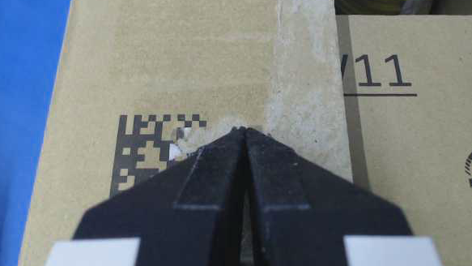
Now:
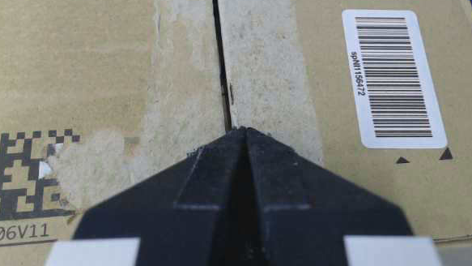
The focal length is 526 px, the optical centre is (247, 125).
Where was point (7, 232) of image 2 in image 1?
hidden
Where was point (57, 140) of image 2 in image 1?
[185, 124]
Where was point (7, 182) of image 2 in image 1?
[141, 161]
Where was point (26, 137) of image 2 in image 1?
[157, 120]
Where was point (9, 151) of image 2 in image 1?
[141, 132]
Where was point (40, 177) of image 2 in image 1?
[171, 158]
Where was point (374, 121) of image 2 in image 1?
moved
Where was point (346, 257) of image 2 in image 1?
on the gripper
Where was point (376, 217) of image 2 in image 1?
on the gripper
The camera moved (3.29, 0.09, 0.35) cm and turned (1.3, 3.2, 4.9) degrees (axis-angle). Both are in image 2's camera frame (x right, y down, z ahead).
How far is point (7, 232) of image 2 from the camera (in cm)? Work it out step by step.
In image 1: hidden, so can't triangulate
Depth by eye ≈ 15.9 cm
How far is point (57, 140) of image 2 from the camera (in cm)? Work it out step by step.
In image 1: (185, 124)
Lens distortion: small
Corrected for the turn = (185, 124) rotated by (-1.3, -3.2, -4.9) degrees = (156, 143)
Shift in x = 156 - 57 = 99 px
Pixels from centre = 156 - 247 = -91 px
Depth = (focal length * move right - pixels from centre * move ahead) / shift = (526 * 3.29 - (-91) * 0.35) / 99 = (1730.54 - (-31.85)) / 99 = 1762.39 / 99 = 17.8 cm
